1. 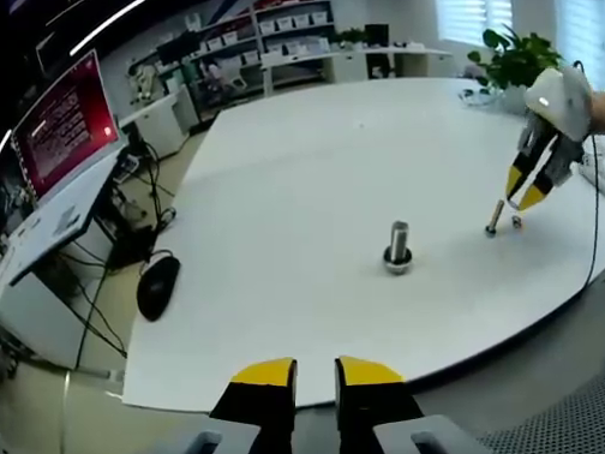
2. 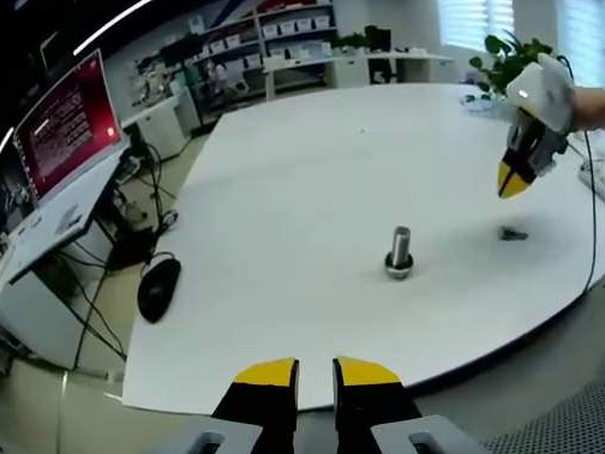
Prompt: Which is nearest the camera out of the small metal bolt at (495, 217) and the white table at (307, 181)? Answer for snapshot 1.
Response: small metal bolt

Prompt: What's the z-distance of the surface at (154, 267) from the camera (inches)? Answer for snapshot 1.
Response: 14.1

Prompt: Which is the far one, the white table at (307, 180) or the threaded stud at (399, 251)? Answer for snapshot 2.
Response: white table

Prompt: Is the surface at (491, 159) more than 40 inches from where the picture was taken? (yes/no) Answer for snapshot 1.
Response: No

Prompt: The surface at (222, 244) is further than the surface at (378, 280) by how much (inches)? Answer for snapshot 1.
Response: 4.3

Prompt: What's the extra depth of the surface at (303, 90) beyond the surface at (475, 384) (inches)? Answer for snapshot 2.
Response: 166.2

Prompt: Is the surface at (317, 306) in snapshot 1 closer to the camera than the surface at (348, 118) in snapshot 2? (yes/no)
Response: Yes

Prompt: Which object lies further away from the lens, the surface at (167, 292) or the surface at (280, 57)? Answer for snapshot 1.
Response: surface at (280, 57)

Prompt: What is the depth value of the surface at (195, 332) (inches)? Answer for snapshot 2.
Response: 11.8

